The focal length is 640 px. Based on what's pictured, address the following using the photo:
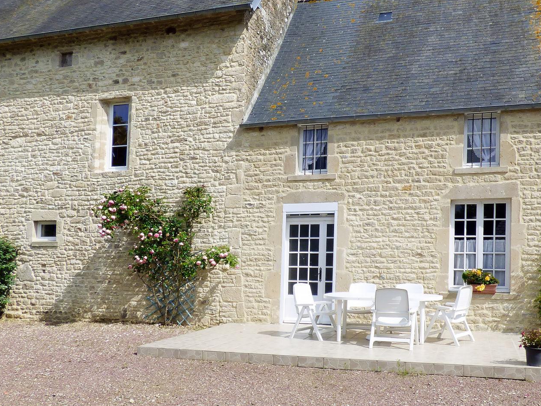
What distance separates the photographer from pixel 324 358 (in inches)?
268

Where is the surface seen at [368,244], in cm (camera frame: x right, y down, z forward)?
(145, 61, 936)

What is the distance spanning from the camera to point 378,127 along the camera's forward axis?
946 cm

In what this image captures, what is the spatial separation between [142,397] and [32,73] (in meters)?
7.82

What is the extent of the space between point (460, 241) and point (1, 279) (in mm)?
7651

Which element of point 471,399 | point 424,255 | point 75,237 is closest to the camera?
point 471,399

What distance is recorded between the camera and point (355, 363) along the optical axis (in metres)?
6.68

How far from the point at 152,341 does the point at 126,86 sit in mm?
4623

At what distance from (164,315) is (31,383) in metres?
3.79

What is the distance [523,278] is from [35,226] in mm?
8095

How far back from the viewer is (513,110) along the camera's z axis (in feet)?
28.8

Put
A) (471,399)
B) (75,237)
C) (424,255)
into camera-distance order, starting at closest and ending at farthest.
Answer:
(471,399) → (424,255) → (75,237)

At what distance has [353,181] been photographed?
954cm

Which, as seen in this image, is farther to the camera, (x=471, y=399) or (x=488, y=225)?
(x=488, y=225)

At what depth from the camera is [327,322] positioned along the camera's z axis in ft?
31.3

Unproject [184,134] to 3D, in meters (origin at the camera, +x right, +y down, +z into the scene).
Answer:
(-1.41, -1.13, 10.52)

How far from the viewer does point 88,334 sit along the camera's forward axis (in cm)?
934

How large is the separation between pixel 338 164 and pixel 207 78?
265 centimetres

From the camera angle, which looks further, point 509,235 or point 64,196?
point 64,196

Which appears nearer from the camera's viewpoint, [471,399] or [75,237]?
[471,399]

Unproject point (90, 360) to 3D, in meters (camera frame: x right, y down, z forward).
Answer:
(-2.08, 1.82, 7.52)

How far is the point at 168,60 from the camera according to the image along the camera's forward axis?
10771mm

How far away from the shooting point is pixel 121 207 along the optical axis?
10265 millimetres
